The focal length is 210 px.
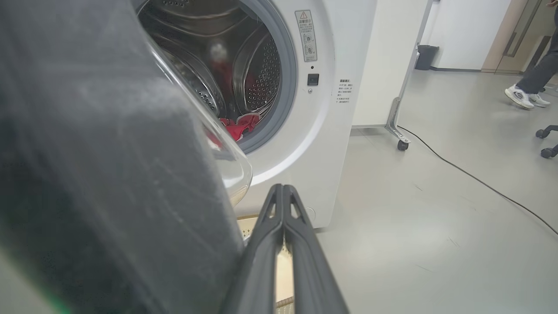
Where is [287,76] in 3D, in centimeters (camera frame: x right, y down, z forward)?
(1.2, -12.0, 34.8)

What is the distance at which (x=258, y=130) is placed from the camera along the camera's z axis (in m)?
0.405

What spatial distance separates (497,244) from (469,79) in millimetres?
2025

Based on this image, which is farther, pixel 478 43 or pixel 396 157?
pixel 478 43

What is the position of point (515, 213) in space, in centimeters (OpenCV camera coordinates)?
(76.2, 20.3, 65.6)

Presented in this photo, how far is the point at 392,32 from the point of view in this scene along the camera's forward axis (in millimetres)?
817

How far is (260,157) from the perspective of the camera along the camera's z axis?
0.407 meters

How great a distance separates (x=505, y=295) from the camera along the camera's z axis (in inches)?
17.81

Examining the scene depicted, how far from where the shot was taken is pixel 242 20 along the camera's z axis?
46.8cm

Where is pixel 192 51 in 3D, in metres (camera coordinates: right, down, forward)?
(-0.208, -0.235, 0.501)

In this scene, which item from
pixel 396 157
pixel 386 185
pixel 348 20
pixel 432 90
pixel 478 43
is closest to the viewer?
pixel 348 20

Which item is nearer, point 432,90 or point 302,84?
point 302,84

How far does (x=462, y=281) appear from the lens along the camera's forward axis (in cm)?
47.9

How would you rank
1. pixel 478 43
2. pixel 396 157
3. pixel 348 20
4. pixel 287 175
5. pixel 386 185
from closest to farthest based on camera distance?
1. pixel 348 20
2. pixel 287 175
3. pixel 386 185
4. pixel 396 157
5. pixel 478 43

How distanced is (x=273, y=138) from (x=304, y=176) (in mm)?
101

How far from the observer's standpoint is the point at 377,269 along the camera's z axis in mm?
497

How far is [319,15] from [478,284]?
67.1cm

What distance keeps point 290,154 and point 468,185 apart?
761mm

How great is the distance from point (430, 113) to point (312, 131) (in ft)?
4.056

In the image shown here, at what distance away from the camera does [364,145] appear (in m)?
0.950

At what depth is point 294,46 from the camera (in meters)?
0.328

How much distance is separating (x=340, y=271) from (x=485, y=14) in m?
2.823
